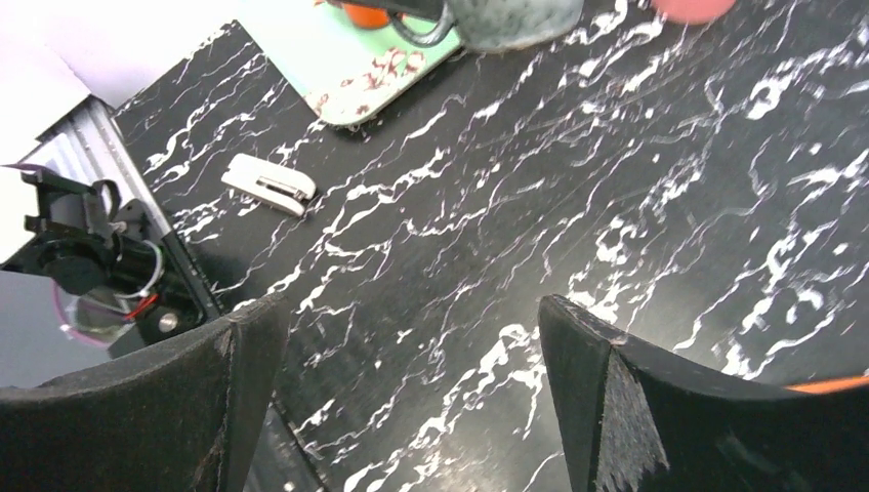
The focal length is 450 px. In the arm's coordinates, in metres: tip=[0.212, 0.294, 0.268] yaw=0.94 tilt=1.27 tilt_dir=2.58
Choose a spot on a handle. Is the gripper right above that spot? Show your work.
Handle: pixel (423, 40)
Where the gripper would land: (495, 379)
Error right in the image: about -0.015 m
Error up in the image: about 0.202 m
Image right, in the arm's axes = (cos(yaw), sin(yaw)) = (cos(0.94), sin(0.94)) = (0.590, 0.808)
Image up, in the arm's axes = (-sin(yaw), cos(yaw)) = (-0.808, 0.590)
Move = error right * image right + error up * image up = -0.015 * (0.590, 0.808) + 0.202 * (-0.808, 0.590) = (-0.172, 0.107) m
Goal = tip + move = (0.212, 0.294) + (-0.172, 0.107) = (0.040, 0.401) m
Distance to move = sqrt((-0.172)^2 + 0.107^2) = 0.203 m
Lined up (within 0.02 m)? 0.203 >= 0.02, so no
